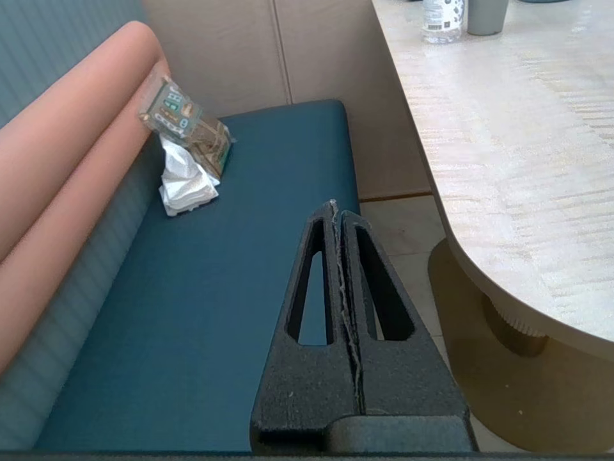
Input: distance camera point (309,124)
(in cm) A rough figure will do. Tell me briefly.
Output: It's 136 centimetres away.
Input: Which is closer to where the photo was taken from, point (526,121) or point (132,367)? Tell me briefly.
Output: That would be point (526,121).
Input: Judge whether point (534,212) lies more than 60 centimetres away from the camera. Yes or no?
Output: No.
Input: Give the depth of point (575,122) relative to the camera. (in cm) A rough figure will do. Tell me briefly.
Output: I'd estimate 51 centimetres.
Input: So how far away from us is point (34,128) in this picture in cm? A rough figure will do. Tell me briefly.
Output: Around 70 centimetres.
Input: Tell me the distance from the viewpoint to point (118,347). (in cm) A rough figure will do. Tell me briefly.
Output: About 76 centimetres.
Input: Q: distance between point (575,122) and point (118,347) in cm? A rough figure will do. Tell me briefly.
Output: Roughly 80 centimetres in a straight line.
